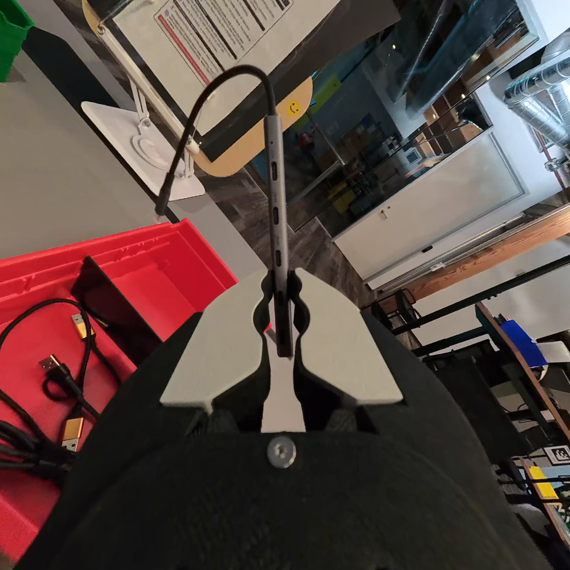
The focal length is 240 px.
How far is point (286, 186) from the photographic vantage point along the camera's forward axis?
3.74 meters

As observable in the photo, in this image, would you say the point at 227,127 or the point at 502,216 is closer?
the point at 227,127

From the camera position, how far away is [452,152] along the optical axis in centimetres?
317.0

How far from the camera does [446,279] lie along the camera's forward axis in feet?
8.42

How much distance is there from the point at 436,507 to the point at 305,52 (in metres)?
0.52

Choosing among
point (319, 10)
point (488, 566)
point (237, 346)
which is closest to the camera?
point (488, 566)

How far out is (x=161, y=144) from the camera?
1.829 ft

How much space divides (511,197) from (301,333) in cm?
451.2

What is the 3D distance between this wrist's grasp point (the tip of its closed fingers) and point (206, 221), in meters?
0.47

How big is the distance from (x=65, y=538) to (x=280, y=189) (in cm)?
12.2

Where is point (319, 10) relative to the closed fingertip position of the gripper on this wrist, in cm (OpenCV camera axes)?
(5.2, -40.0, 21.0)

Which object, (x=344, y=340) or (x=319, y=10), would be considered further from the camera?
(x=319, y=10)

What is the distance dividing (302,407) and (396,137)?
527.8 centimetres

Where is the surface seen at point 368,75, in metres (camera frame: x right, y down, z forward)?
(1.650, -4.140, 4.721)

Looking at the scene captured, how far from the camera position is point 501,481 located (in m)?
2.75

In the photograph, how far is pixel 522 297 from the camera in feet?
13.70

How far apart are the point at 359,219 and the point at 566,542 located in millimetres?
4076

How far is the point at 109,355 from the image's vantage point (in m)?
0.29

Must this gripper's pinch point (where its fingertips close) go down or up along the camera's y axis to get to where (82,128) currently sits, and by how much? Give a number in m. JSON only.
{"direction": "up", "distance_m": 0.267}

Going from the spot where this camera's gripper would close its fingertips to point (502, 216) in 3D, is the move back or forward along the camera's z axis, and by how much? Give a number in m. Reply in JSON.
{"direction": "forward", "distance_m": 3.126}

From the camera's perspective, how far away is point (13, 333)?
0.23m

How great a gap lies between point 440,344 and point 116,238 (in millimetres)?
2473

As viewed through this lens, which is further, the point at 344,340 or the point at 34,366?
the point at 34,366

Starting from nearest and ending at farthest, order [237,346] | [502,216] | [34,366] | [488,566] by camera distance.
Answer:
1. [488,566]
2. [237,346]
3. [34,366]
4. [502,216]

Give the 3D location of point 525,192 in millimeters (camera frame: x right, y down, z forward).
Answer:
(3104, -1188, 3081)

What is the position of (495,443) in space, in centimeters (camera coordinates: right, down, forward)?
(87.7, 65.8, 99.5)

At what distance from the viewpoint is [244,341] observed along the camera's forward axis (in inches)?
3.23
